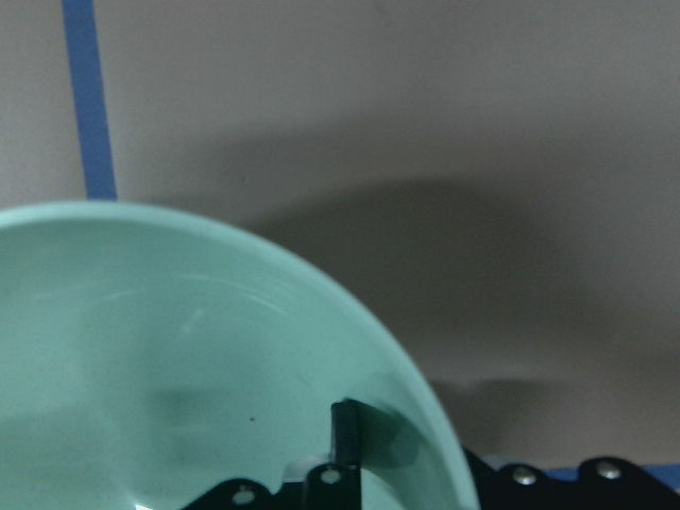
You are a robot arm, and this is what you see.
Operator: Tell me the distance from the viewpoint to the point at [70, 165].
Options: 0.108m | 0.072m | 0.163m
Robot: 0.163m
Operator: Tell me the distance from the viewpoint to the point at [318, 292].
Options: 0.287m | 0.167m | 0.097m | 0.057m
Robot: 0.167m
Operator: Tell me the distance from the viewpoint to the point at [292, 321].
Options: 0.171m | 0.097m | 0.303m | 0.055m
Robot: 0.171m
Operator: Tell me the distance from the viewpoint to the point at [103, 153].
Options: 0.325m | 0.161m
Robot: 0.161m
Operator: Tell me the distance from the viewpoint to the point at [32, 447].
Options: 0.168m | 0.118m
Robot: 0.168m
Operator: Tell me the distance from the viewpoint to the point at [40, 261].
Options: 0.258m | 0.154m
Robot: 0.154m
